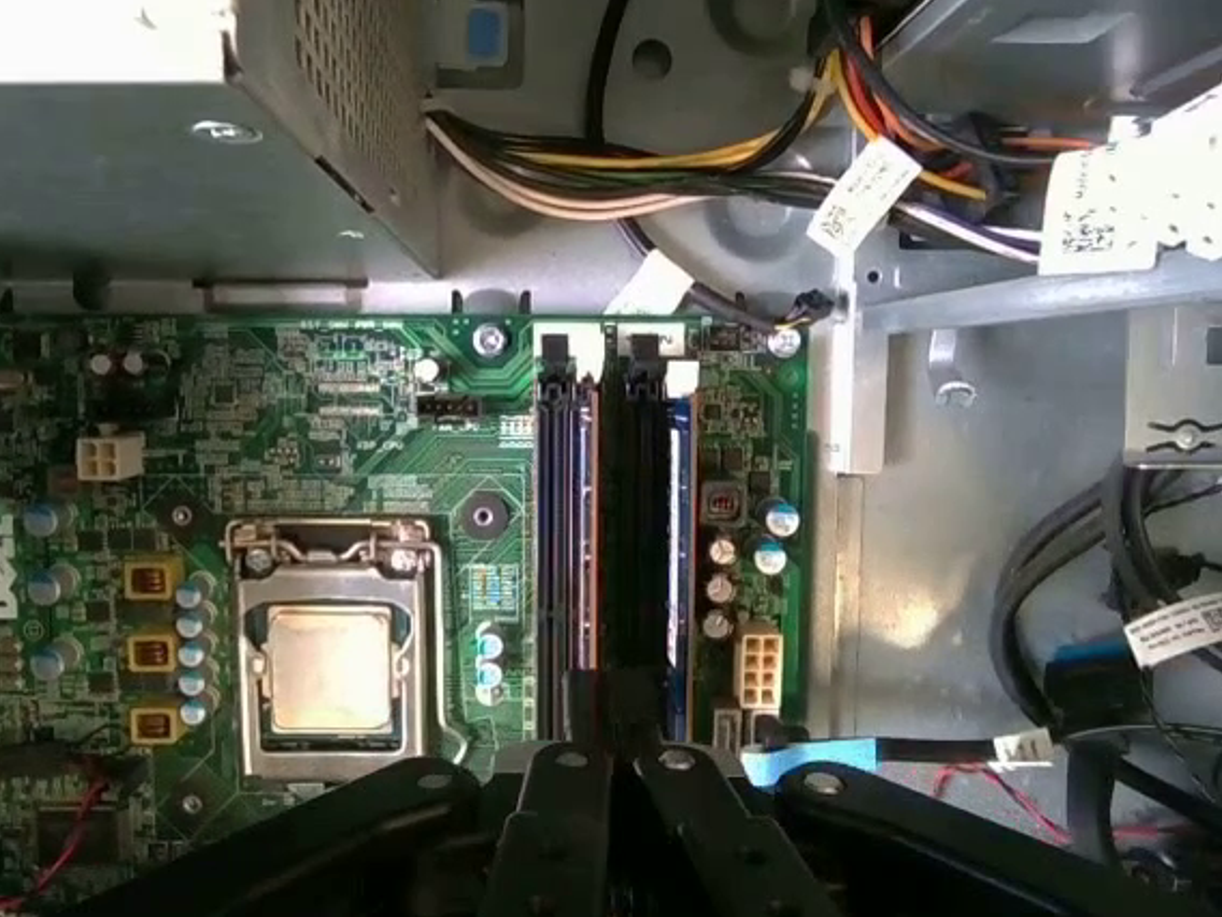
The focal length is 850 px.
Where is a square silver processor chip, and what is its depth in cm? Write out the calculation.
Pixel: (330, 655)
Endpoints: (328, 605), (328, 732)
Span in the image = 732 - 605 = 127 px
Actual span ≈ 3.2 cm
Depth = focal length * actual span / span in the image = 850 * 3.2 / 127 = 21.4 cm
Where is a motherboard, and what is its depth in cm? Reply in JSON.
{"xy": [190, 571], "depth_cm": 21.1}
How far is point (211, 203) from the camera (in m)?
0.113
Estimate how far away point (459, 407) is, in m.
0.200
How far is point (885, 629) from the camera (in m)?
0.233
